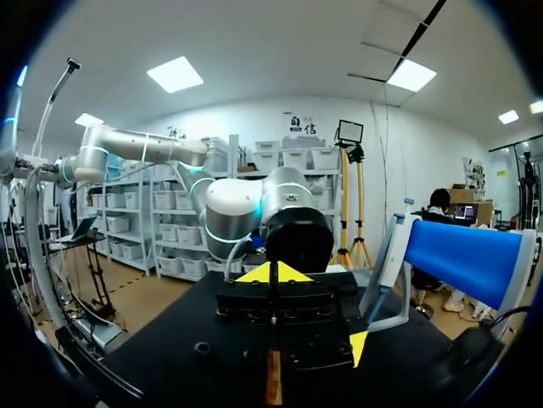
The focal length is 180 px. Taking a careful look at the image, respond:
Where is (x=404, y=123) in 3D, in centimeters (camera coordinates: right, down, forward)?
(218.3, -126.3, 225.1)

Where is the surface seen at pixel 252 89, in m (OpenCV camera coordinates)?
(-0.327, -1.560, 2.222)

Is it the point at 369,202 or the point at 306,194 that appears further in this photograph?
the point at 369,202

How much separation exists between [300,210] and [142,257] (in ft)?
10.550

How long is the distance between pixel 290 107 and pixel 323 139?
68.8 cm

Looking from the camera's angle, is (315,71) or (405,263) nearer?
(405,263)

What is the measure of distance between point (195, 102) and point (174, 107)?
43.2 cm

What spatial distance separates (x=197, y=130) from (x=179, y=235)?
1620 mm

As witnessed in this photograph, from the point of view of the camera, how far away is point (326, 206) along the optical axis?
1.813 metres

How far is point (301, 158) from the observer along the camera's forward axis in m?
1.863

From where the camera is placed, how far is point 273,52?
57.79 inches

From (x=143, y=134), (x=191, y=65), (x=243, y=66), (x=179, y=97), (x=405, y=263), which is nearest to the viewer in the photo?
(x=405, y=263)

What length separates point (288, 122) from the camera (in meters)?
2.384

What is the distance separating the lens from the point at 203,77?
180.7 cm

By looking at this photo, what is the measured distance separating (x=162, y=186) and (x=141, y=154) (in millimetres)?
2301

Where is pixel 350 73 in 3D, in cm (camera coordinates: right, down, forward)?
(96.3, -158.8, 172.2)

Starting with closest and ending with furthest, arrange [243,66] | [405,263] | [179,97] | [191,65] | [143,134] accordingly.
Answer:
[405,263] < [143,134] < [191,65] < [243,66] < [179,97]

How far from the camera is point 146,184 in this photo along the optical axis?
7.338 feet

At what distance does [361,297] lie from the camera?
1.439 feet

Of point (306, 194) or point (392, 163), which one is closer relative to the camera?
point (306, 194)

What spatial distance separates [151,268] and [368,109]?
4.278 metres

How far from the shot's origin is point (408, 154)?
2241 millimetres

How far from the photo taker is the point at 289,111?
7.835 feet
